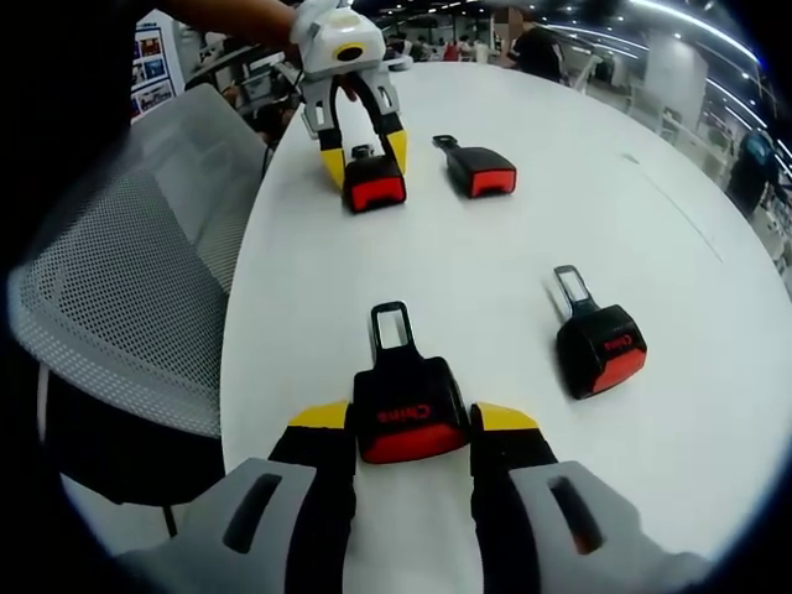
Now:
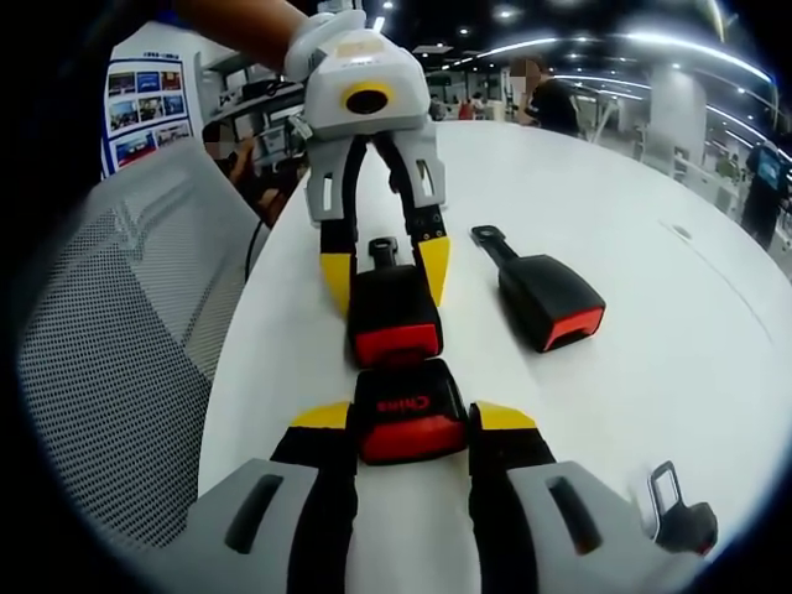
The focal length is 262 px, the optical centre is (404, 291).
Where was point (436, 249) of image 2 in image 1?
[398, 137]
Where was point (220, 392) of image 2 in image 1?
[246, 248]
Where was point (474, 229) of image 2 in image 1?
[435, 137]
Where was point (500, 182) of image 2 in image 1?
[465, 109]
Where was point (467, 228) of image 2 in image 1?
[430, 137]
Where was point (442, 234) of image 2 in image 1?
[401, 129]
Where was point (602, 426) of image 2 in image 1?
[519, 243]
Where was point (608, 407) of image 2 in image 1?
[524, 234]
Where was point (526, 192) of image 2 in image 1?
[486, 116]
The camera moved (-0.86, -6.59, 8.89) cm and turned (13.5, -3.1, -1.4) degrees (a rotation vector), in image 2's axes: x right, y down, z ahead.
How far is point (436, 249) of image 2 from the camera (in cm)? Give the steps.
Same point in image 1: (398, 137)
Lens distortion: too large to triangulate
Estimated depth: about 17.5 cm
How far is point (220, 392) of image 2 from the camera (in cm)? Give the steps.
Same point in image 1: (246, 248)
Lens distortion: too large to triangulate
Estimated depth: about 14.6 cm
